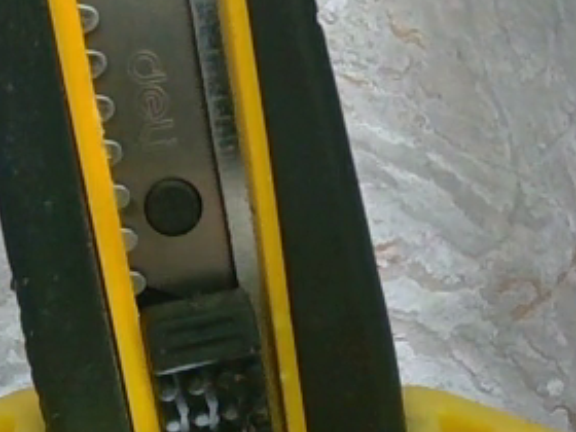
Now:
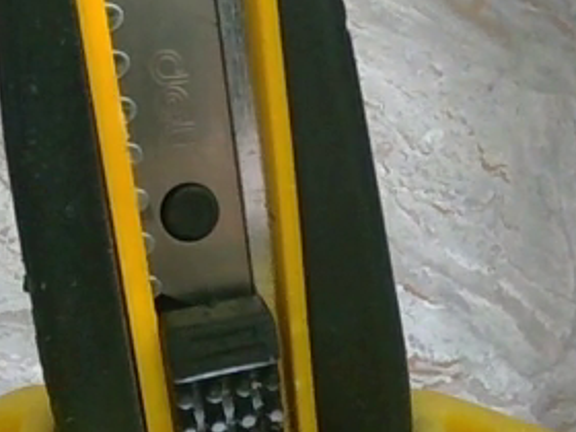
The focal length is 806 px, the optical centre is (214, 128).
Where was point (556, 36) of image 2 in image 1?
out of view
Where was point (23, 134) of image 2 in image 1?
on the gripper
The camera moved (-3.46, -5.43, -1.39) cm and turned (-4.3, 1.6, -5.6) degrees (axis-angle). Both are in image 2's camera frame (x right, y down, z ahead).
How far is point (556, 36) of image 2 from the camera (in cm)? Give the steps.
Match in image 1: out of view, so can't triangulate
Estimated depth ≈ 25.9 cm
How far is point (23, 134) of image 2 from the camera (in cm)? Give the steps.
Match in image 1: it moves with the camera, so can't triangulate
Estimated depth ≈ 7.2 cm
